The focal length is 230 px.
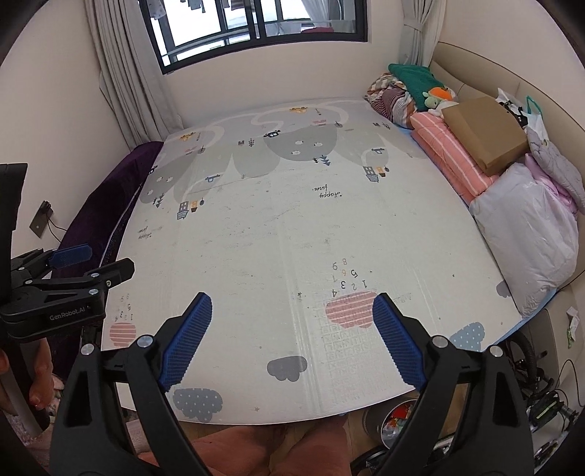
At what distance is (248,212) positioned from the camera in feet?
2.758

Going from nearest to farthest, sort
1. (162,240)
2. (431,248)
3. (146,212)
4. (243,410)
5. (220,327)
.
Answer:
1. (243,410)
2. (220,327)
3. (431,248)
4. (162,240)
5. (146,212)

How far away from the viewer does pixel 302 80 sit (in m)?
1.364

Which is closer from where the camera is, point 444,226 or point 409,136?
point 444,226

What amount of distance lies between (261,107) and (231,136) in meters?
0.462

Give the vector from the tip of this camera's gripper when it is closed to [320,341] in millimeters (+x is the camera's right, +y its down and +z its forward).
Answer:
(74, 248, 425)

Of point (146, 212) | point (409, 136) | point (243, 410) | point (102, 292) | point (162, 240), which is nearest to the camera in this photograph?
point (102, 292)

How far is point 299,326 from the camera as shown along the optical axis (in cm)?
58.5

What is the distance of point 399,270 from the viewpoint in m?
0.648

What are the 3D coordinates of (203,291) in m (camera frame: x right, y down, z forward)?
(-0.287, 0.180, 0.672)

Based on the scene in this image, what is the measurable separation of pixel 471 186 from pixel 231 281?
39.20 inches

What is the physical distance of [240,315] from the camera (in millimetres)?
616

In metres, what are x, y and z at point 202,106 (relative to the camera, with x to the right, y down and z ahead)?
(-0.677, -0.968, 1.398)

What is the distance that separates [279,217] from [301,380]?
550 millimetres

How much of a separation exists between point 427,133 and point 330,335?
103.6cm

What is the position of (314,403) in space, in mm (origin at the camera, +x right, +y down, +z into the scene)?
(57, 425, 452)

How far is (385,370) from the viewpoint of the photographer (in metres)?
0.480

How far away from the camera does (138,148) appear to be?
50.65 inches

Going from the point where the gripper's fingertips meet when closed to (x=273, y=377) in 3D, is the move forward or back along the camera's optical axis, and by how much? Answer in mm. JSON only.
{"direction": "forward", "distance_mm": 375}

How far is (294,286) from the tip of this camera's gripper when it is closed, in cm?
54.0

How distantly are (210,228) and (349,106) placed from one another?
4.165 ft

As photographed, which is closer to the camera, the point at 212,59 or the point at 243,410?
the point at 243,410

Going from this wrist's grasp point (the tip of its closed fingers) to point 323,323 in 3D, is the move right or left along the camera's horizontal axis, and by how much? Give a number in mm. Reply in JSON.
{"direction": "right", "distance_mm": 87}

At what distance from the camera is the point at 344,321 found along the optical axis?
580 mm

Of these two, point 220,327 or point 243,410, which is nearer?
point 243,410

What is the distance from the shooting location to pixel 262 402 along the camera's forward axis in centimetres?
46.4

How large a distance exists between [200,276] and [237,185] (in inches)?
16.91
